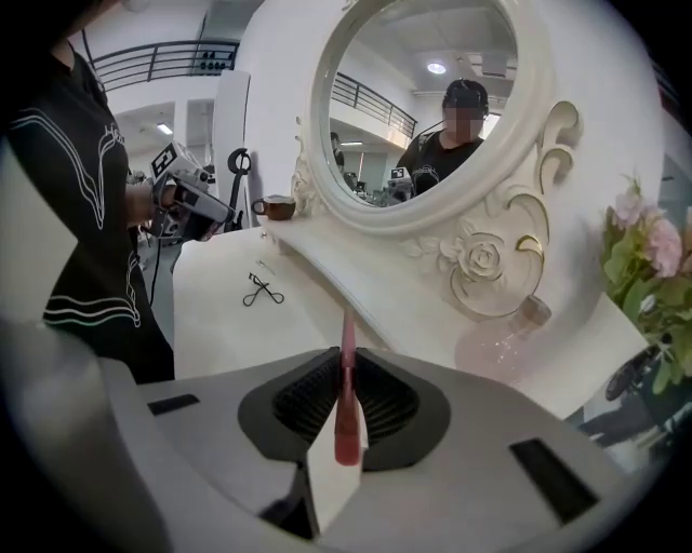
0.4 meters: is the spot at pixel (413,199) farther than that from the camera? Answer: No.
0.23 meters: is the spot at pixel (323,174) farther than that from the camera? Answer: Yes.
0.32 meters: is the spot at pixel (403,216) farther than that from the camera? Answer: No.
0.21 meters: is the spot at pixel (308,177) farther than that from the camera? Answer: Yes.
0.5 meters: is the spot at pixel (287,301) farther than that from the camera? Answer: No.
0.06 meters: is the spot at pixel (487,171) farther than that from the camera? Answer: Yes.
